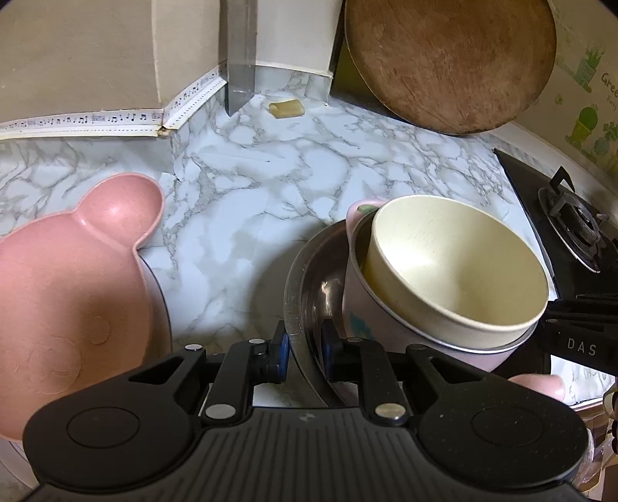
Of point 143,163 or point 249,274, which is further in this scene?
point 143,163

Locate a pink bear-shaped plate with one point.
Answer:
[65,293]

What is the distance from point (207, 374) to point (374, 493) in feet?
0.23

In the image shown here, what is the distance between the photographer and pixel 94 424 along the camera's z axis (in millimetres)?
44

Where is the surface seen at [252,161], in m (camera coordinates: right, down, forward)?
(-0.059, -0.106, 0.313)

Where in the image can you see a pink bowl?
(370, 320)

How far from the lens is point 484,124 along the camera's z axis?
417mm

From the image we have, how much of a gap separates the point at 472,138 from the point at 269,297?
0.53 metres

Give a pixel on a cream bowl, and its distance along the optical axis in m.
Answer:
(455, 262), 0.183 m

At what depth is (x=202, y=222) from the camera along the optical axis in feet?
0.82

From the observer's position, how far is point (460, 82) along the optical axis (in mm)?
361

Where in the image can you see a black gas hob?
[571, 231]

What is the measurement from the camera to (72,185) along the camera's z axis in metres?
0.26

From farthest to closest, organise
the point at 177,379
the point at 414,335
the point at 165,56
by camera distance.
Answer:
the point at 165,56, the point at 414,335, the point at 177,379

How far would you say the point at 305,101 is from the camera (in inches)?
16.93

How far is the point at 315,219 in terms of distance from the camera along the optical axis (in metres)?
0.27

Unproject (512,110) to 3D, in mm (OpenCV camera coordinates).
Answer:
(381, -266, 377)

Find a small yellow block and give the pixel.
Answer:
(286, 109)

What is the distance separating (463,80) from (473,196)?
0.21 meters

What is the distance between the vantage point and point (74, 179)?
264 millimetres

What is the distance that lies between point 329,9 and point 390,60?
0.401 feet

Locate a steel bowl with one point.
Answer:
[305, 278]

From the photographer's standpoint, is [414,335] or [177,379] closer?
[177,379]
